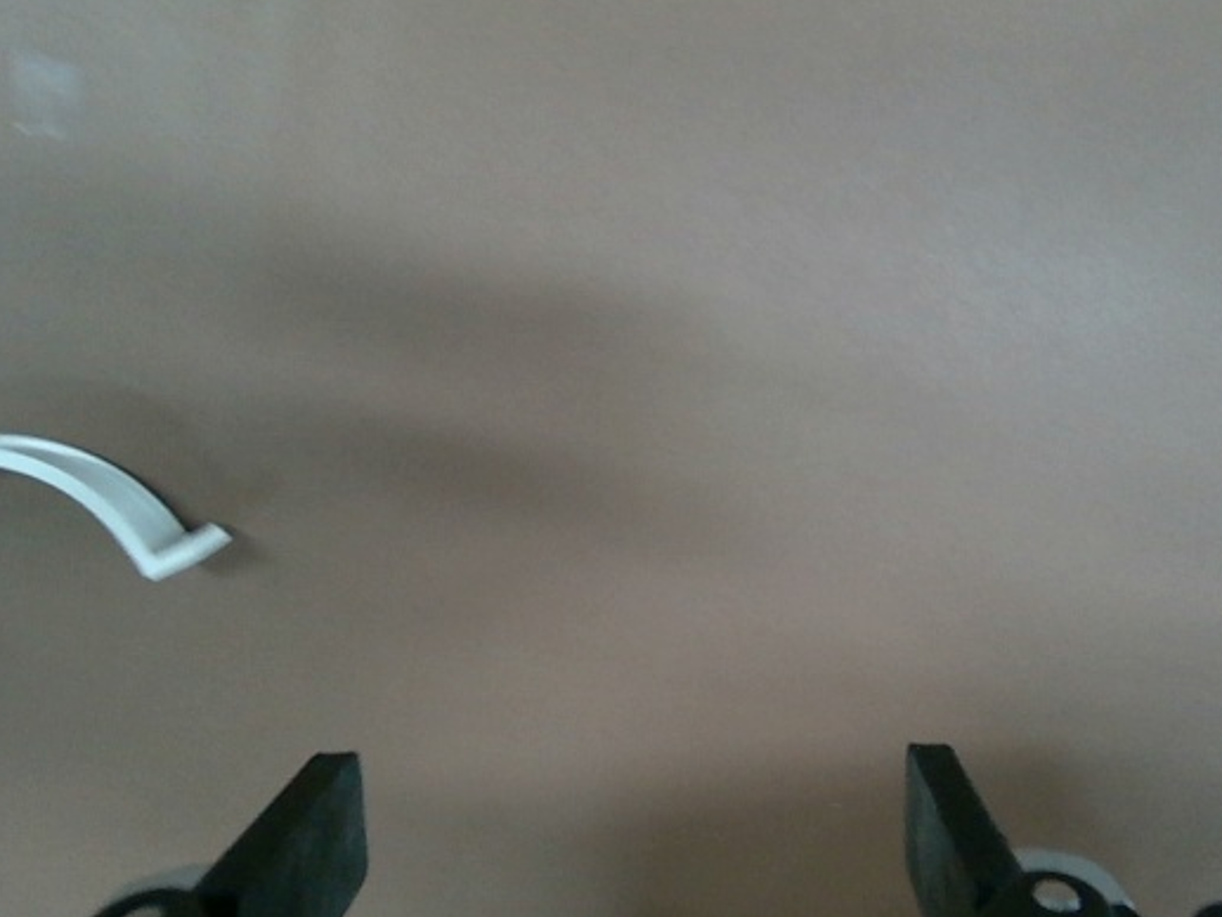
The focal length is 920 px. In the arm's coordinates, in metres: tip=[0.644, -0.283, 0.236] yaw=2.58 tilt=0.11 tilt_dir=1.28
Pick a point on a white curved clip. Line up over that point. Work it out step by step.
White curved clip: pixel (102, 492)
Where the gripper would land: (656, 455)
Offset right in the picture ≈ -0.230 m
Offset up in the picture ≈ -0.005 m
Picture right, in the arm's axes = (cos(yaw), sin(yaw)) = (cos(2.58), sin(2.58)) = (-0.846, 0.533)
Picture up, in the arm's axes = (-sin(yaw), cos(yaw)) = (-0.533, -0.846)
Move = offset right × picture right + offset up × picture up = -0.230 × (-0.846, 0.533) + (-0.005) × (-0.533, -0.846) = (0.197, -0.118) m
Target = tip + move = (0.644, -0.283) + (0.197, -0.118) = (0.841, -0.401) m
Length of the move = √(0.197² + (-0.118)²) = 0.230 m
Lined up to begin with (within 0.02 m)? 0.230 ≥ 0.02, so no
